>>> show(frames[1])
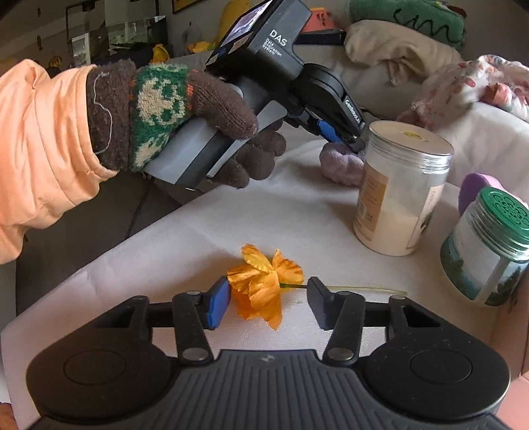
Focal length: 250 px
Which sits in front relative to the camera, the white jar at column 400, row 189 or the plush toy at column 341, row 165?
The white jar.
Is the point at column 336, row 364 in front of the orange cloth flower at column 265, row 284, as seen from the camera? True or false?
True.
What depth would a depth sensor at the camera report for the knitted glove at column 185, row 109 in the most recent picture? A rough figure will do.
6 inches.
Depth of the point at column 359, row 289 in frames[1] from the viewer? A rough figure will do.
7 inches.
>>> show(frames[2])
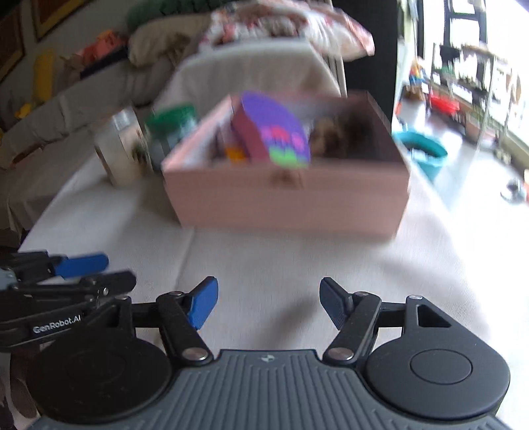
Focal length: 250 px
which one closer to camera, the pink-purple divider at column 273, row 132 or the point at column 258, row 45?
The pink-purple divider at column 273, row 132.
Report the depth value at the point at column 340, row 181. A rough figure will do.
7 inches.
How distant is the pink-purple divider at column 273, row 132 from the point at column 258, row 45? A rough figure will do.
10 inches.
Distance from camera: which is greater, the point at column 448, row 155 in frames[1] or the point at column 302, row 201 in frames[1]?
The point at column 302, row 201 in frames[1].
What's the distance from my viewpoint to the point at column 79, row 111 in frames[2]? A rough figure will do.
38 inches.
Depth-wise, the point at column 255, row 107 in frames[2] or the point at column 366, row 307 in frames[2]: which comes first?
The point at column 366, row 307 in frames[2].
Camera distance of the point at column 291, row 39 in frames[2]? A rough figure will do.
16 inches.
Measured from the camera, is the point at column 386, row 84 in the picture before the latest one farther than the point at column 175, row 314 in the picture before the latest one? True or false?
True.
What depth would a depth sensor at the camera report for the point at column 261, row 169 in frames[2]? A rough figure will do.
7 inches.
